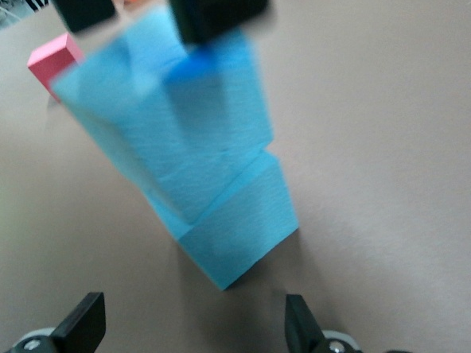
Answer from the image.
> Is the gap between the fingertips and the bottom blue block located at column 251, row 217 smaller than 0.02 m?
No
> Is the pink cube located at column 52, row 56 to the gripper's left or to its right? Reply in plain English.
Relative to the end effector, the pink cube located at column 52, row 56 falls on the left.
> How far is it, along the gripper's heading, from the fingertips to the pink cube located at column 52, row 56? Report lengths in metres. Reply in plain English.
Projected onto the approach axis, the distance from the fingertips to the pink cube located at column 52, row 56 comes to 0.274 m.
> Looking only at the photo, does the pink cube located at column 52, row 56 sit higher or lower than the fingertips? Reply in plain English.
In the photo, the pink cube located at column 52, row 56 appears higher than the fingertips.
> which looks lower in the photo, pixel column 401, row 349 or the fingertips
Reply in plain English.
Pixel column 401, row 349 is lower in the photo.
